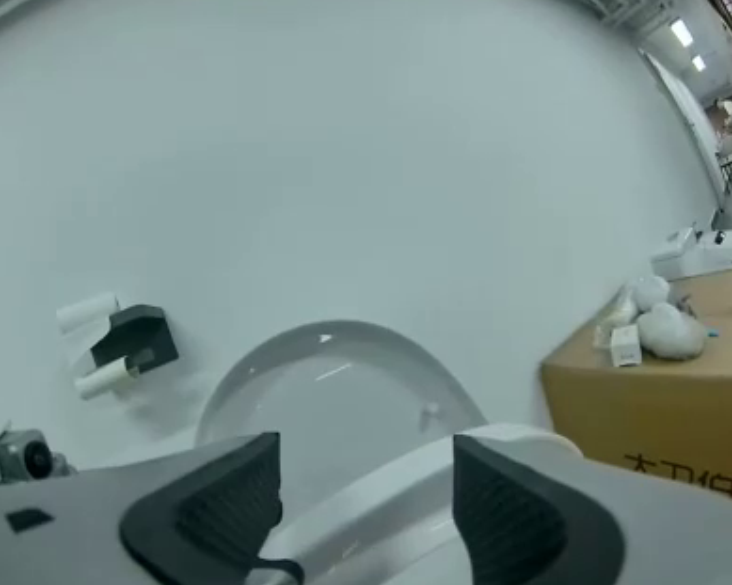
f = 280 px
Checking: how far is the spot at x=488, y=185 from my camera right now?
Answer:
692 mm.
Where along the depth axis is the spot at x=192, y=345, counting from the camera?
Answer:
461 mm.
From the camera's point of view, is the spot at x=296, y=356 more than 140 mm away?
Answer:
Yes.
